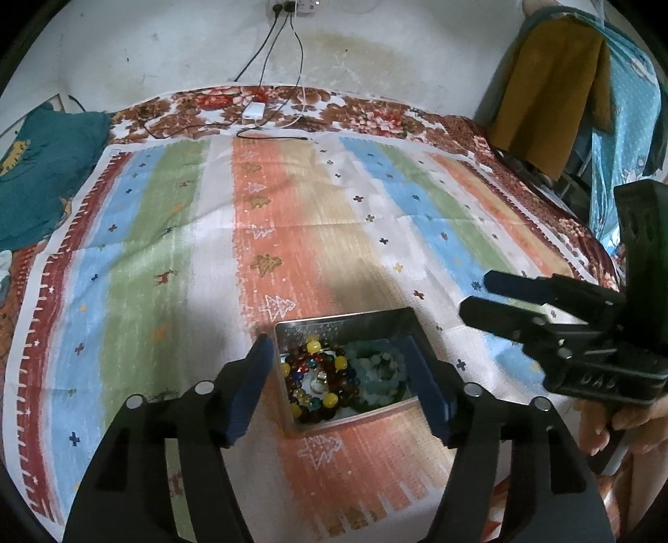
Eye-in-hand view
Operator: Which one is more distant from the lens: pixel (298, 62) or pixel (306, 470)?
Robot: Pixel (298, 62)
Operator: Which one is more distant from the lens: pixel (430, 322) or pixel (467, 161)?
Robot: Pixel (467, 161)
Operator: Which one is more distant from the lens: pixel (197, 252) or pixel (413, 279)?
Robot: Pixel (413, 279)
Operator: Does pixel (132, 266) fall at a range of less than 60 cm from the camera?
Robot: Yes
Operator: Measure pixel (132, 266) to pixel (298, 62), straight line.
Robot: 95.2 cm
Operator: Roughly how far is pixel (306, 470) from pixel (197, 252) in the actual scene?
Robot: 29.9 cm
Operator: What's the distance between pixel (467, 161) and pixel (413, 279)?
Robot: 85.8 cm
